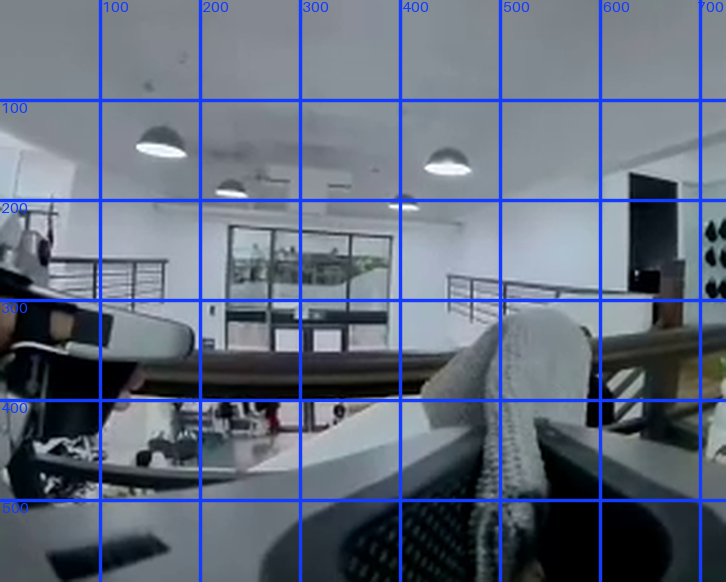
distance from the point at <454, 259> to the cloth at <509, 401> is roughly 662.5 cm
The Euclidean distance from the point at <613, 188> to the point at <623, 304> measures 167.1 cm.
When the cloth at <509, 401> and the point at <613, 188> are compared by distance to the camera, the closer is the cloth at <509, 401>.
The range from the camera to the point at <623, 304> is 244.1 cm.
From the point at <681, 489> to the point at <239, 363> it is 66.2 cm.
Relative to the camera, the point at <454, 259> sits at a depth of 653.1 cm.
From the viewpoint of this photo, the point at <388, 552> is 7.2 cm away.
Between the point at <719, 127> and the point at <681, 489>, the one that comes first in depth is the point at <681, 489>.
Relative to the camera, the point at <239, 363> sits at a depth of 65.6 cm.
